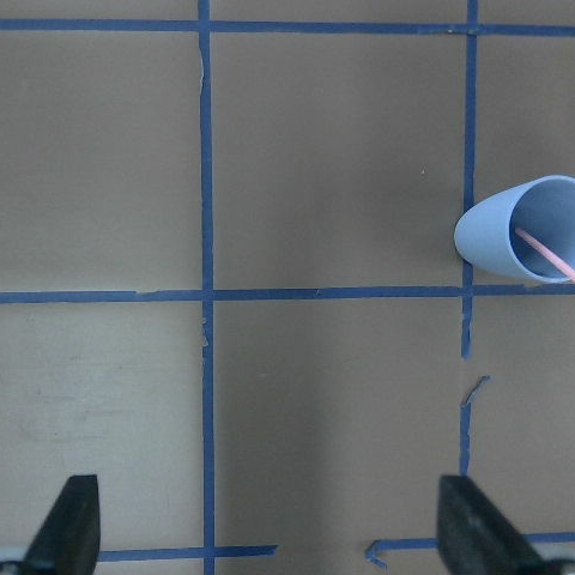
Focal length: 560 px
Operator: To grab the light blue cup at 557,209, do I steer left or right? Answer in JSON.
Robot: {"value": "right"}
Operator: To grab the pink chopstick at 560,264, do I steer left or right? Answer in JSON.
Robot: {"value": "right"}
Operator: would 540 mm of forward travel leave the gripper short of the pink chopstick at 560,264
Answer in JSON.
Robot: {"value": false}
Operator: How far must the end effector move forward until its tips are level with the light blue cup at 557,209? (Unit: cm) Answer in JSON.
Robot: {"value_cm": 30.4}
